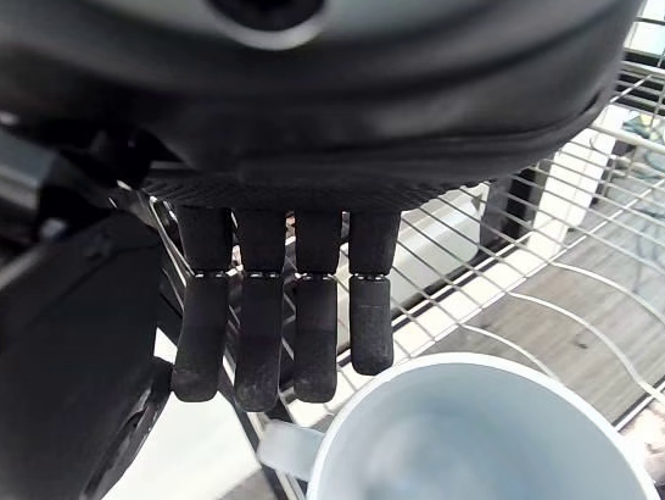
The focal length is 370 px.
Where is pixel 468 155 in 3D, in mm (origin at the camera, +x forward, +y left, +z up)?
(66, -24, 17)

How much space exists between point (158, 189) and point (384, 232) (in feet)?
0.27

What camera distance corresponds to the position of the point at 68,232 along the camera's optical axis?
0.05m

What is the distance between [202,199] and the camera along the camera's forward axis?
0.09 m

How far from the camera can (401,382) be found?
12.0 centimetres

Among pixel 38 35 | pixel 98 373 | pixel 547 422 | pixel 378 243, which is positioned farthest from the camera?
pixel 378 243

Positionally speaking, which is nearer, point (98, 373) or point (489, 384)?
point (98, 373)

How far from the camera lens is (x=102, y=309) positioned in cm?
6.4

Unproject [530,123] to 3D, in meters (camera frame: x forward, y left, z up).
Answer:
(0.062, -0.032, 0.021)

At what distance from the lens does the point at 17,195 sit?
0.05 m

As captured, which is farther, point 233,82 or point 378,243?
point 378,243

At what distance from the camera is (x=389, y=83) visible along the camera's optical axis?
5.3 centimetres

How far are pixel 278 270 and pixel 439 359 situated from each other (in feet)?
0.23

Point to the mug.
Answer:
[471,457]

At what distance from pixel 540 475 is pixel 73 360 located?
0.13 m

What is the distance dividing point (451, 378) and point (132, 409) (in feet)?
0.29

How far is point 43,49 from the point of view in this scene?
0.140ft

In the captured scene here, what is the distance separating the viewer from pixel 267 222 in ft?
0.43
